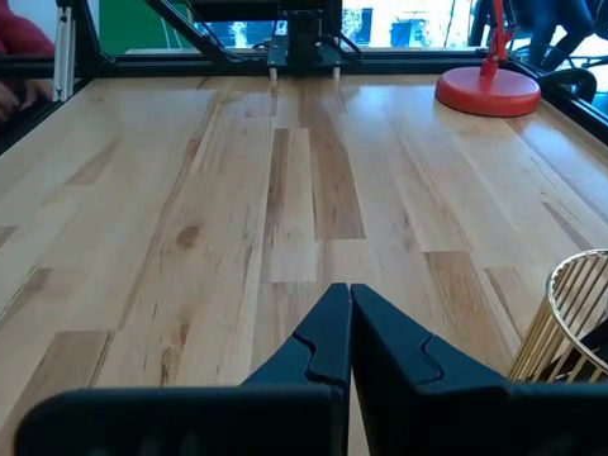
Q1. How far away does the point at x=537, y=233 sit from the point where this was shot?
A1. It's 35.5 centimeters away.

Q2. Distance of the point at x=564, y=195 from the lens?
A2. 40.1 centimeters from the camera.

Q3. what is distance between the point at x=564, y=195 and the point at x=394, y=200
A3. That's roughly 17.2 centimeters.

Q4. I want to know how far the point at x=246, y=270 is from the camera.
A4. Its depth is about 32.5 centimeters.

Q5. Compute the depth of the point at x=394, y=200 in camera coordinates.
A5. It's roughly 40.0 centimeters from the lens.

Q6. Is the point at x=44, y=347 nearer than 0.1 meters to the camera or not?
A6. no

